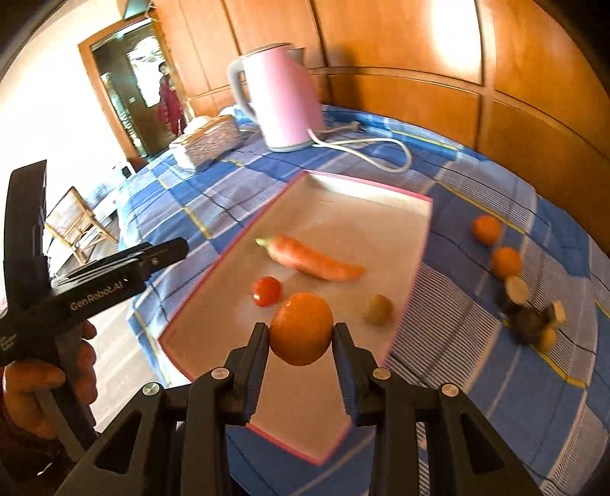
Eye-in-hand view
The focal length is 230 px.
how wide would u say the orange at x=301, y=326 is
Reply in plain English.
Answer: The orange at x=301, y=326 is roughly 3 cm across.
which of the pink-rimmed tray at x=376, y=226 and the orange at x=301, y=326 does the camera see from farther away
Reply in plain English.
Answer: Out of the pink-rimmed tray at x=376, y=226 and the orange at x=301, y=326, the one further from the camera is the pink-rimmed tray.
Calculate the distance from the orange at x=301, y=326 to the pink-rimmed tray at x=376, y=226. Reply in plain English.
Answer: Going straight from the orange at x=301, y=326 to the pink-rimmed tray at x=376, y=226 covers 20 cm.
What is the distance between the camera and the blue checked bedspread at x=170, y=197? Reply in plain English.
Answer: The blue checked bedspread at x=170, y=197 lies at roughly 47 cm from the camera.
